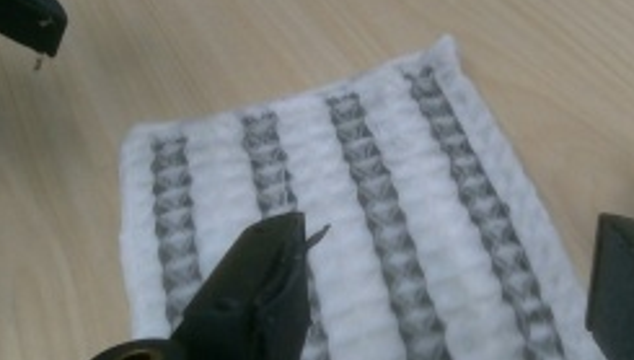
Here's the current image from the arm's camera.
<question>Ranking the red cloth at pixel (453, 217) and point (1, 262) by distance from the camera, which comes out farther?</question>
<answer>I can't tell, because I don't see any red cloth.</answer>
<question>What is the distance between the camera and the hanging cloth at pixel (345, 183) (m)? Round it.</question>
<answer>There isn't a hanging cloth in this view.</answer>
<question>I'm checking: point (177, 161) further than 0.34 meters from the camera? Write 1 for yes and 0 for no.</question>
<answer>0</answer>
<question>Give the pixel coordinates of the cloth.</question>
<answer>(420, 293)</answer>
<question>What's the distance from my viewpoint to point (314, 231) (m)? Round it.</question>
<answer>0.20 meters</answer>
